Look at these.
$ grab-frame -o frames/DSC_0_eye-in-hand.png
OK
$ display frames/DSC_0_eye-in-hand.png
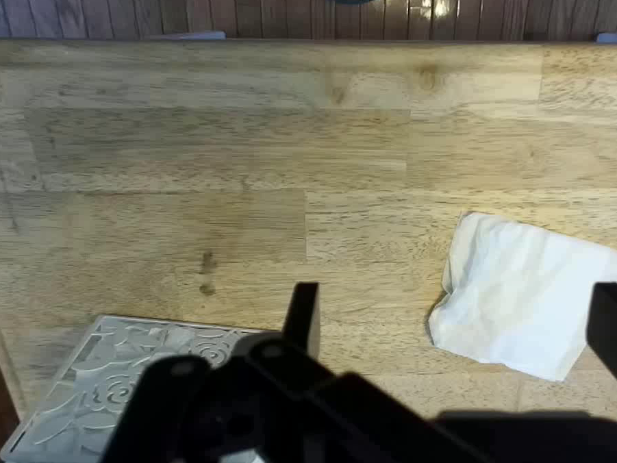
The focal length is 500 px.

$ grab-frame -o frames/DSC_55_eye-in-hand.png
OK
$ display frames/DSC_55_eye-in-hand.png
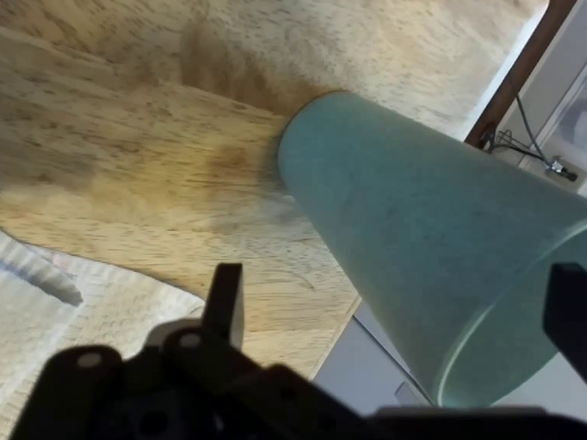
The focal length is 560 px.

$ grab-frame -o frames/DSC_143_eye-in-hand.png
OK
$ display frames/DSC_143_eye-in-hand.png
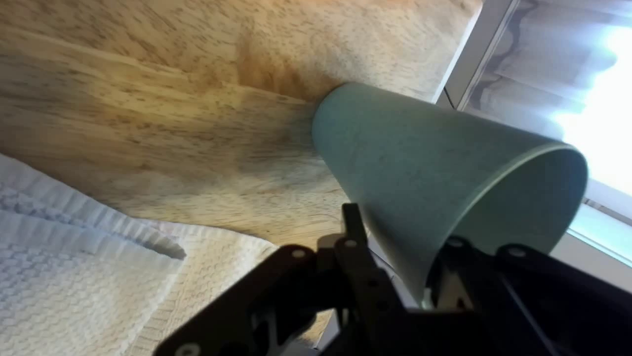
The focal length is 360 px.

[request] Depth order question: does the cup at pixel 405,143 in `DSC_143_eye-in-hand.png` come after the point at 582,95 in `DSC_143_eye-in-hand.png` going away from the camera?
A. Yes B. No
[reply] B. No
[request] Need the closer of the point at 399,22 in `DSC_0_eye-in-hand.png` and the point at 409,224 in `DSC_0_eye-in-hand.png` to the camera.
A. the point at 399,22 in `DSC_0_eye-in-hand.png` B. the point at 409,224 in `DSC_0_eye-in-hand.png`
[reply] B. the point at 409,224 in `DSC_0_eye-in-hand.png`
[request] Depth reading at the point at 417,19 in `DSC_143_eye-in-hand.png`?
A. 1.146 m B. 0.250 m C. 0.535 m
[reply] B. 0.250 m
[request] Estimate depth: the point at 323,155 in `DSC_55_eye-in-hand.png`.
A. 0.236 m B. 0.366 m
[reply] A. 0.236 m
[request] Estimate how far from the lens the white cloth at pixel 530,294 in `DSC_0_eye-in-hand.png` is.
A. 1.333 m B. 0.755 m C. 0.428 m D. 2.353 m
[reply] C. 0.428 m
